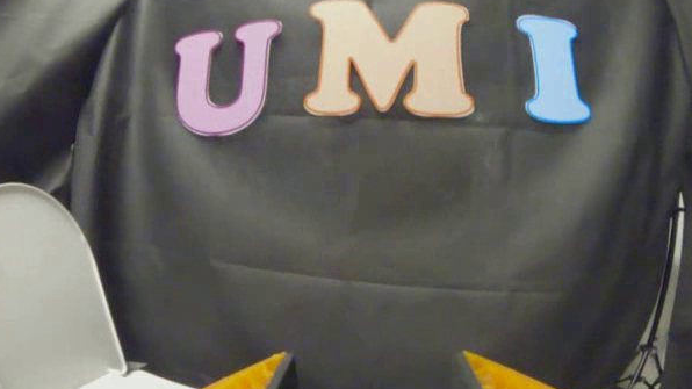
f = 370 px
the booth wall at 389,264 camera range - 73.9 cm
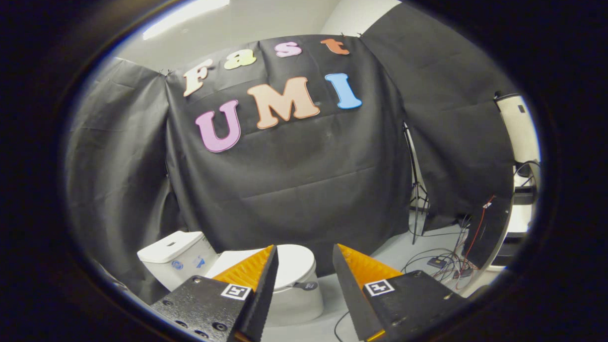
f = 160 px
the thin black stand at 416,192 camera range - 98.5 cm
